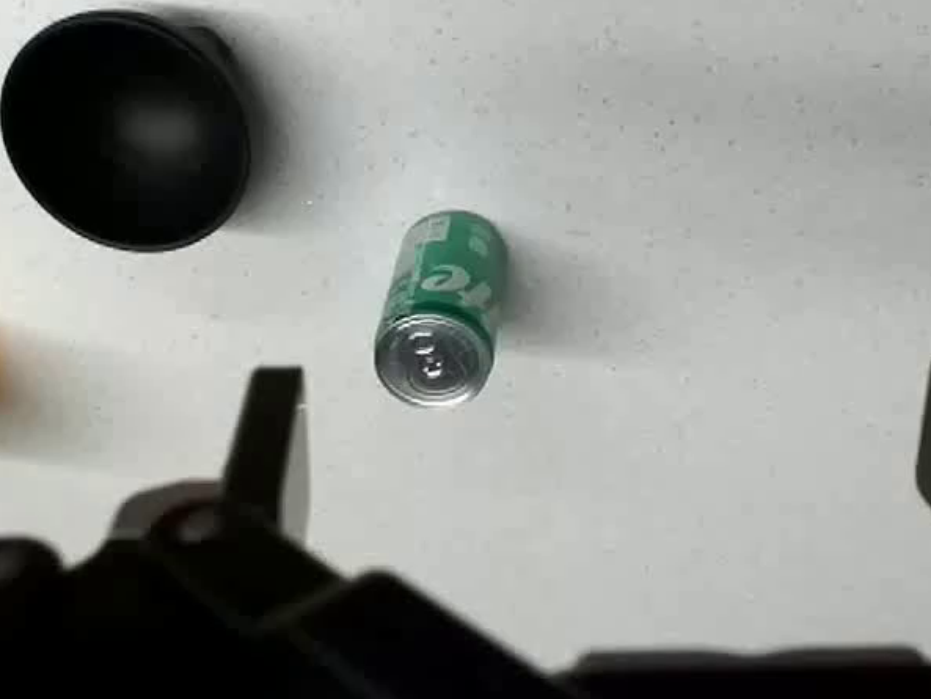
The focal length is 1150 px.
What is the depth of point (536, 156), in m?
0.58
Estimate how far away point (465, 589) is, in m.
0.75
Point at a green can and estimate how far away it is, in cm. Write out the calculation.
Location: (448, 286)
Opposite edges: (387, 298), (500, 318)
Size in pixels = sqrt((500 - 387)^2 + (318 - 298)^2) = 115 px
Real size ≈ 5.4 cm
Depth = focal length * real size / size in pixels = 1150 * 5.4 / 115 = 54.0 cm
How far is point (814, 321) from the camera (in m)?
0.61
